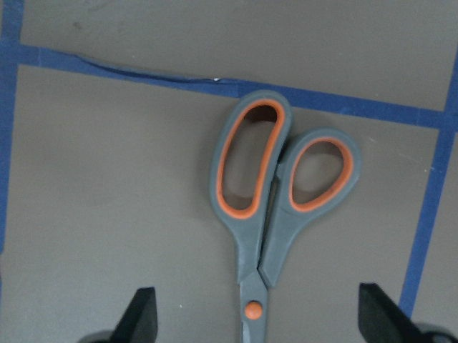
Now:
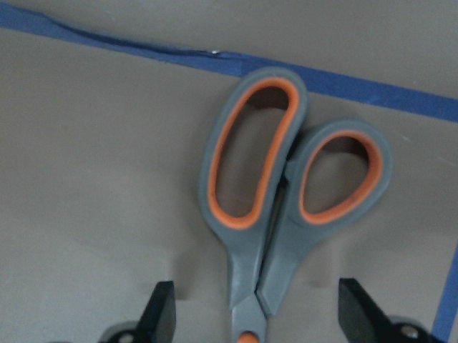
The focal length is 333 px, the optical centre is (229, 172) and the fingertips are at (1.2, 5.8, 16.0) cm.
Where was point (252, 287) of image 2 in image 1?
[255, 264]
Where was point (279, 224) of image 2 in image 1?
[274, 214]
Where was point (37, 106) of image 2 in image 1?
[73, 129]
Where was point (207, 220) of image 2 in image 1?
[216, 213]
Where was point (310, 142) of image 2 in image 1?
[295, 148]
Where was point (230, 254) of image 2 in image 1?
[236, 239]
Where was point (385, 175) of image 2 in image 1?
[356, 170]
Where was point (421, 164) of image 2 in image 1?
[385, 159]
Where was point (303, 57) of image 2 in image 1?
[286, 79]
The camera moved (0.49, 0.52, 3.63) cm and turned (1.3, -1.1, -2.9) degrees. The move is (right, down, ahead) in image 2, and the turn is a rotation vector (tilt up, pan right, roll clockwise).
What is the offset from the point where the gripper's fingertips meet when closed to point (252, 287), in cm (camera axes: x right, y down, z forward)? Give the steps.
In image 1: (255, 264)
Lens distortion: small, but there's too little parallax to triangulate reliably
Estimated depth ≈ 14.9 cm
Right of the camera = (x − centre x) × depth ÷ focal length = (252 − 229) × 14.9 ÷ 333 = 1.0 cm
Down from the camera = (y − centre y) × depth ÷ focal length = (287 − 172) × 14.9 ÷ 333 = 5.1 cm
From the fingertips = (right, down, depth) − fingertips = (1.0, 5.1, 14.9) − (1.2, 5.8, 16.0) = (-0.2, -0.7, -1.1) cm
Is that point where the fingertips would close? yes
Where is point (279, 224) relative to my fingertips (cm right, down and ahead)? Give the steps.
In image 1: (274, 214)
Lens distortion: small
Without the rotation = (274, 214) rotated by (-1.3, 1.1, 2.9) degrees = (278, 224)
Shift in x = 278 − 279 = -1 px, too small to triangulate
Estimated depth ≈ 14.4 cm
Right of the camera = (x − centre x) × depth ÷ focal length = (279 − 229) × 14.4 ÷ 333 = 2.2 cm
Down from the camera = (y − centre y) × depth ÷ focal length = (224 − 172) × 14.4 ÷ 333 = 2.2 cm
From the fingertips = (right, down, depth) − fingertips = (2.2, 2.2, 14.4) − (1.2, 5.8, 16.0) = (1.0, -3.6, -1.6) cm
Is that point where the fingertips would close? no
